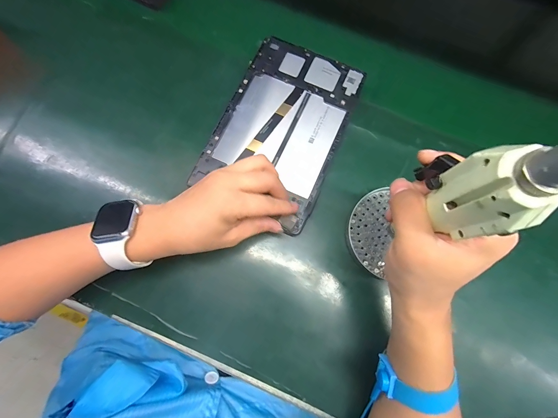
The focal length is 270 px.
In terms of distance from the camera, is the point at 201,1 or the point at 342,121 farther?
the point at 201,1

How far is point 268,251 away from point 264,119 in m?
0.169

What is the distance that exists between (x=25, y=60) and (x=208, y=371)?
0.553 metres

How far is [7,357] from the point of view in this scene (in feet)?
3.011

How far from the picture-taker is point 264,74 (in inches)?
14.38

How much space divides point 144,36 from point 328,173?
386 millimetres

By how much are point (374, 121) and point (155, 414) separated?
466 millimetres

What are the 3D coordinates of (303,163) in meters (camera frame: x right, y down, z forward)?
(0.031, -0.057, 0.340)

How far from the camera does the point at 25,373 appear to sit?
0.940 meters

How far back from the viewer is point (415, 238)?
0.613 feet

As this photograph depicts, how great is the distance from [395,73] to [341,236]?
1.356 ft

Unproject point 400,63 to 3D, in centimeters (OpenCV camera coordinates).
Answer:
(24.7, -29.6, 55.3)

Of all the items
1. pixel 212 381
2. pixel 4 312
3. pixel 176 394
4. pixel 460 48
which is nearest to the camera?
pixel 4 312

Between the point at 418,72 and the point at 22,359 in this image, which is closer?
the point at 418,72

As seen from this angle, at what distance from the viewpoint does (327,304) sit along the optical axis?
328 mm

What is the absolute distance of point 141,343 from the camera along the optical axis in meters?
0.427

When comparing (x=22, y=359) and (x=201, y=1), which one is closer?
(x=201, y=1)

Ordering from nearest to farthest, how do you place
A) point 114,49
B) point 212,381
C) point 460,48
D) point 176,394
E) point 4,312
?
1. point 4,312
2. point 176,394
3. point 212,381
4. point 114,49
5. point 460,48

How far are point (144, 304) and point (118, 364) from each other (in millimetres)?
79

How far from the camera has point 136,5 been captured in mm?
421

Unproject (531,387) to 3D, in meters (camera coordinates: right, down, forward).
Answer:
(0.293, 0.207, 0.315)

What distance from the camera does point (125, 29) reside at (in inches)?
17.00

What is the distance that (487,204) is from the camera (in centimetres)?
13.3
